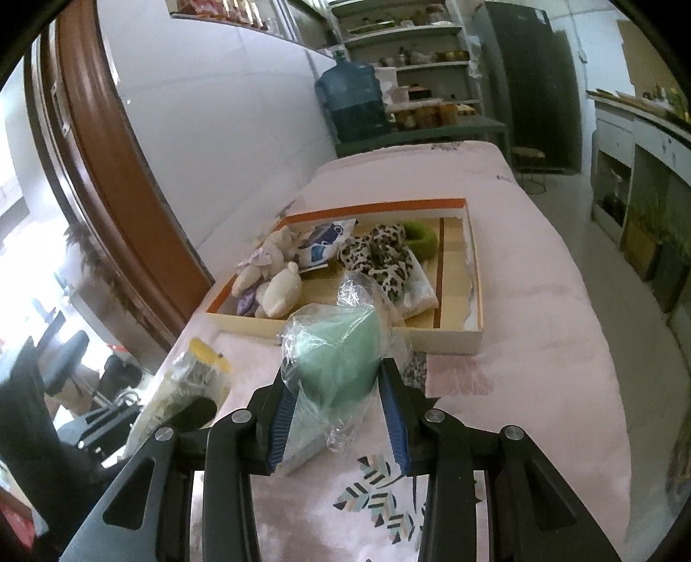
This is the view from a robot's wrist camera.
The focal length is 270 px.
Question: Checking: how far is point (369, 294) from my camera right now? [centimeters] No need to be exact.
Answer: Point (369, 294) lies at roughly 13 cm from the camera.

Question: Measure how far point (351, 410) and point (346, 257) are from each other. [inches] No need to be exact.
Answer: In the real scene, point (351, 410) and point (346, 257) are separated by 7 in, point to point.

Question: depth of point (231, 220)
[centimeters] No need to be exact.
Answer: The camera is separated from point (231, 220) by 47 cm.

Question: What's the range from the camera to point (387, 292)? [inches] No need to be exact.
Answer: In camera coordinates, point (387, 292) has a depth of 9 in.

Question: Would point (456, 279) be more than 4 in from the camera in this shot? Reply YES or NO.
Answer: YES

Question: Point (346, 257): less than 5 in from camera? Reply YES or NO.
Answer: NO

